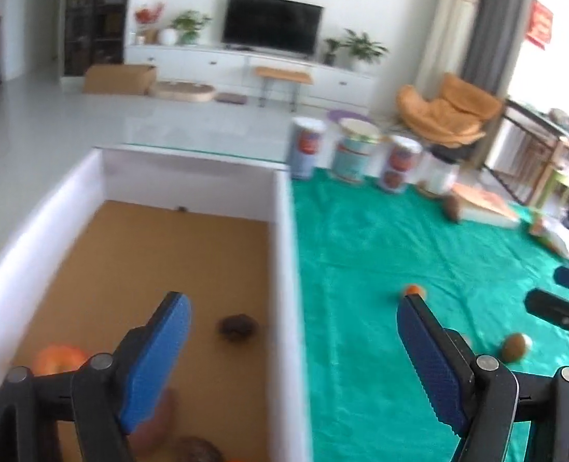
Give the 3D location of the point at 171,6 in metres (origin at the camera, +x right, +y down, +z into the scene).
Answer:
(-1.049, -2.029, 2.266)

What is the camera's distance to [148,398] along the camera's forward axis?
0.076m

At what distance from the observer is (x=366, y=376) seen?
0.331 meters

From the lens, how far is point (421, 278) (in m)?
0.476

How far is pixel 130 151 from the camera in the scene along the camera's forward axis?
0.422 metres

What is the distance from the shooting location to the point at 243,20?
7.839 feet

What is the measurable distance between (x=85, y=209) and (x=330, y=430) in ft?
1.401

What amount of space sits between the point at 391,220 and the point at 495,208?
0.323m

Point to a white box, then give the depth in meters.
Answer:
[288,283], 0.289 meters

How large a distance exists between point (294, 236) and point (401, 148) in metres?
0.310

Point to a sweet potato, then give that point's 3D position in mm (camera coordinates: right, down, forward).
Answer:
(156, 431), at (-107, 170, 215)

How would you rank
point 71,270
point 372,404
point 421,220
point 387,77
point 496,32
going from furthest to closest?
point 387,77 → point 496,32 → point 421,220 → point 71,270 → point 372,404

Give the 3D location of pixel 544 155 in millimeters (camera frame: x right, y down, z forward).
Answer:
(1847, -503, 1671)

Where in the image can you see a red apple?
(58,359)

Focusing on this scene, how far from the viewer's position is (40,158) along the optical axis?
4.776 ft

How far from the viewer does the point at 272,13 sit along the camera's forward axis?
7.725 ft

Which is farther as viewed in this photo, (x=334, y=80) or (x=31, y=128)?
(x=334, y=80)

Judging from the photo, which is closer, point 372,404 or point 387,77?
point 372,404

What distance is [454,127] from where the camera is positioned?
6.142ft

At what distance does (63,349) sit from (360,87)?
9.748ft

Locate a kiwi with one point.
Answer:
(516, 346)
